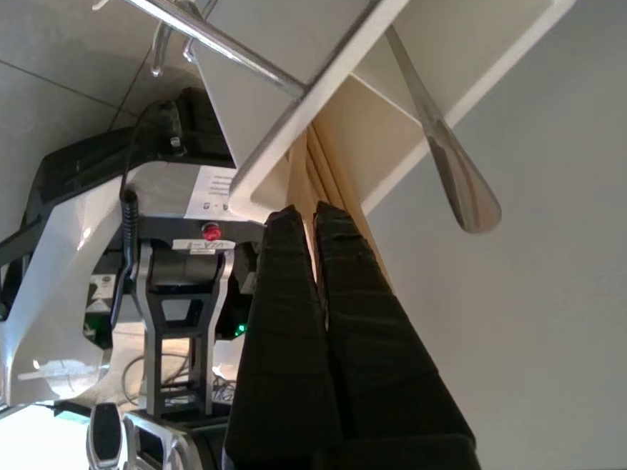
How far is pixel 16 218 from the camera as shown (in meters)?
0.831

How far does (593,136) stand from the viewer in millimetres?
197

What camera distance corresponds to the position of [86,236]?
0.618 metres

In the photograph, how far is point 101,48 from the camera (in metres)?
0.685

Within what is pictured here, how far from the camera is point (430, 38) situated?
22.5 centimetres

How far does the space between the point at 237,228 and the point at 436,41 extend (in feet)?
1.716

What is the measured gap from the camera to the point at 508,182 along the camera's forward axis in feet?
0.709

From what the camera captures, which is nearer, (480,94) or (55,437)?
(480,94)

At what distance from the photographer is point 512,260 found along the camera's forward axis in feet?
0.688

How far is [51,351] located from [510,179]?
0.803 m

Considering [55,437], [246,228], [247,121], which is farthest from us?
[55,437]

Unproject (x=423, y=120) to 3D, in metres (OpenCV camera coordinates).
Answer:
(0.050, -0.053, 0.222)

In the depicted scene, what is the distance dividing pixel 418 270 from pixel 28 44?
0.684m

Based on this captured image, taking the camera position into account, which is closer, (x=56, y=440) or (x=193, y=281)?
(x=193, y=281)

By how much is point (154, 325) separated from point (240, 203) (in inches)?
25.87

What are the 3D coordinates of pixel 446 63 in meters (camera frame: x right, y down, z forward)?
(0.060, -0.079, 0.220)

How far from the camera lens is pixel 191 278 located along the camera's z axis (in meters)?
0.805
